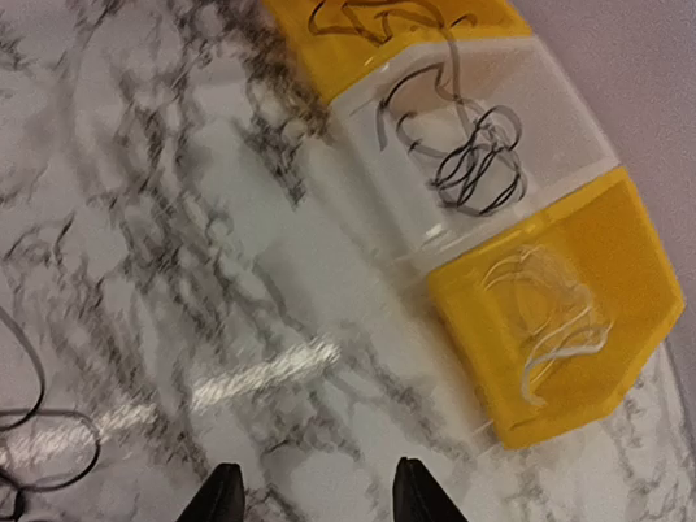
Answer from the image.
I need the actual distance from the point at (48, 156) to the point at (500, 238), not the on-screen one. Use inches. Somewhere around 10.2 inches.
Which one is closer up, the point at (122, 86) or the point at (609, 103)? The point at (122, 86) sits closer.
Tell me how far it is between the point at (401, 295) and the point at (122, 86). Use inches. Close to 8.5 inches.
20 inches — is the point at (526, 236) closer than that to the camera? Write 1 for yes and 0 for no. 1
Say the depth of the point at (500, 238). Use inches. The camera is 9.3 inches from the point at (500, 238).
